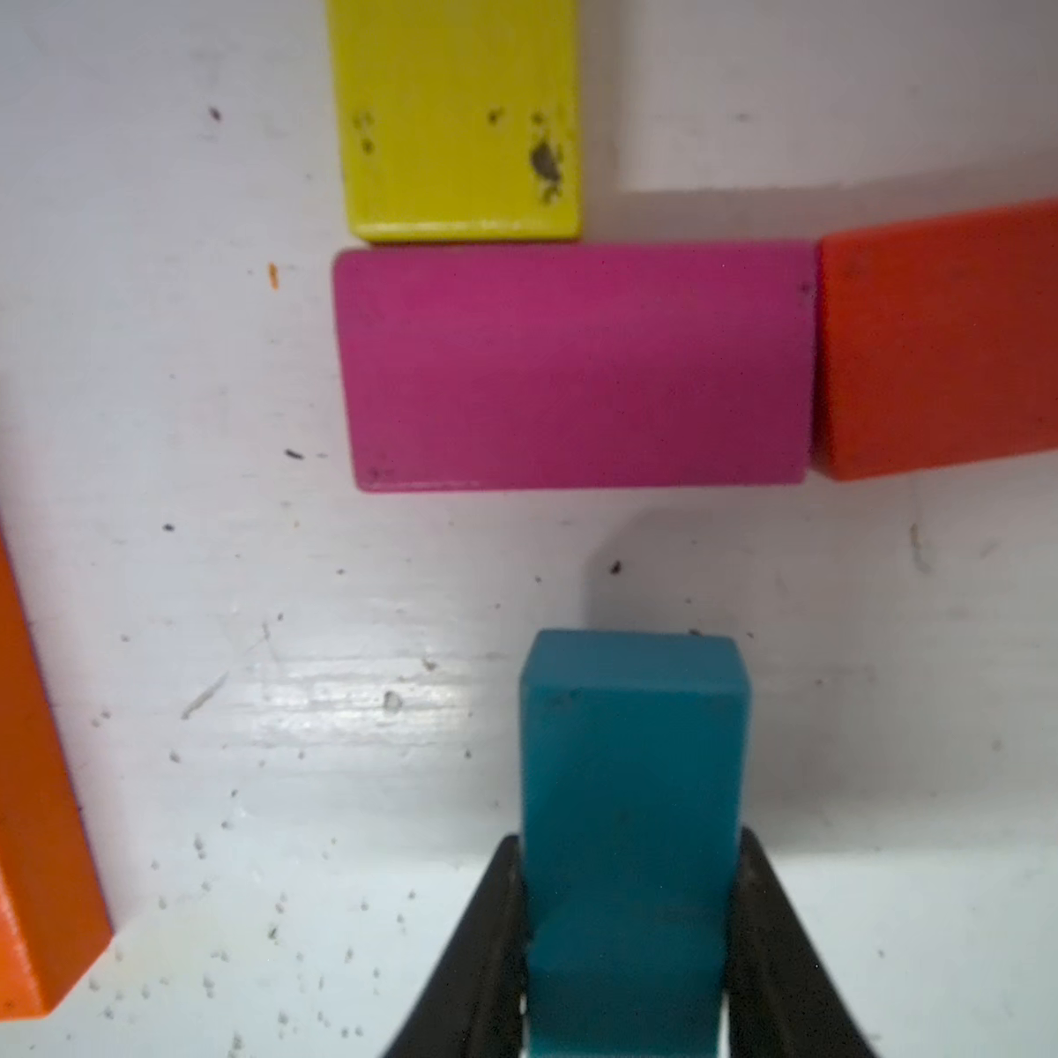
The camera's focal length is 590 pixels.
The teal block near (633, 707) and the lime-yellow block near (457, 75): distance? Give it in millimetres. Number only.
73

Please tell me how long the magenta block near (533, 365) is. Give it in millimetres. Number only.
59

